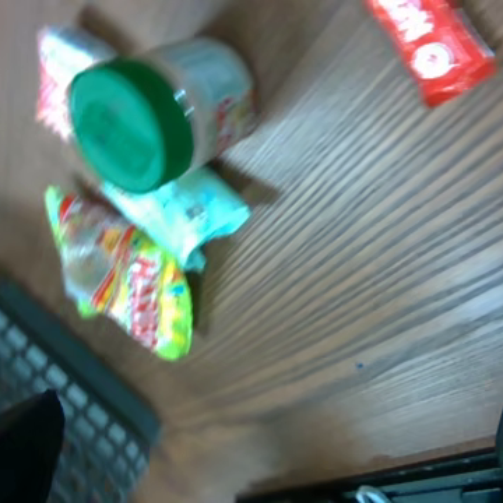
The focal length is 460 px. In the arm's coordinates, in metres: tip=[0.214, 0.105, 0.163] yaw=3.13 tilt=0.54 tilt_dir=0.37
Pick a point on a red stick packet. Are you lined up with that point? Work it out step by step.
Red stick packet: pixel (449, 57)
Spot straight below the gripper: (458, 137)
Error right in the picture ≈ -0.009 m
Error up in the picture ≈ 0.038 m
Picture right, in the arm's axes = (cos(yaw), sin(yaw)) = (cos(3.13), sin(3.13)) = (-1.000, 0.012)
Picture up, in the arm's axes = (-sin(yaw), cos(yaw)) = (-0.012, -1.000)
Move = error right × picture right + error up × picture up = -0.009 × (-1.000, 0.012) + 0.038 × (-0.012, -1.000) = (0.009, -0.038) m
New position = tip + move = (0.214, 0.105) + (0.009, -0.038) = (0.223, 0.067) m
Length of the move = √(0.009² + (-0.038)²) = 0.039 m
Lined up (within 0.02 m)? 0.039 ≥ 0.02, so no
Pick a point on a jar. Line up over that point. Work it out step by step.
Jar: pixel (161, 105)
Spot straight below the gripper: (458, 137)
Error right in the picture ≈ -0.121 m
Error up in the picture ≈ 0.017 m
Picture right, in the arm's axes = (cos(yaw), sin(yaw)) = (cos(3.13), sin(3.13)) = (-1.000, 0.012)
Picture up, in the arm's axes = (-sin(yaw), cos(yaw)) = (-0.012, -1.000)
Move = error right × picture right + error up × picture up = -0.121 × (-1.000, 0.012) + 0.017 × (-0.012, -1.000) = (0.121, -0.018) m
New position = tip + move = (0.214, 0.105) + (0.121, -0.018) = (0.335, 0.087) m
Length of the move = √(0.121² + (-0.018)²) = 0.122 m
Lined up to begin with (within 0.02 m)? 0.122 ≥ 0.02, so no
